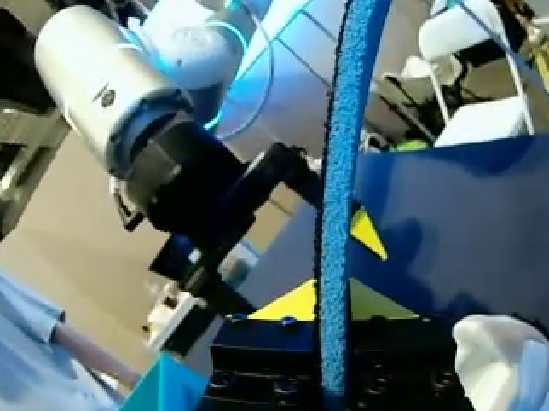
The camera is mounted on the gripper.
> What is the distance between the camera and the point at (282,113)?
A. 1093 mm
B. 545 mm
C. 2195 mm
C. 2195 mm
> between the point at (374,167) and the point at (408,178) which is further from camera
A. the point at (374,167)
B. the point at (408,178)
A. the point at (374,167)
> The point at (242,179) vs the point at (543,174), which is nearer the lens?
A. the point at (242,179)
B. the point at (543,174)
A. the point at (242,179)
> Estimate the true distance between the point at (374,167) and the point at (282,113).
A. 3835 mm
B. 2392 mm
C. 931 mm
D. 1492 mm
D. 1492 mm
> The point at (174,0) — depth?
A. 4269 mm
B. 2640 mm
C. 6905 mm
D. 1632 mm
D. 1632 mm
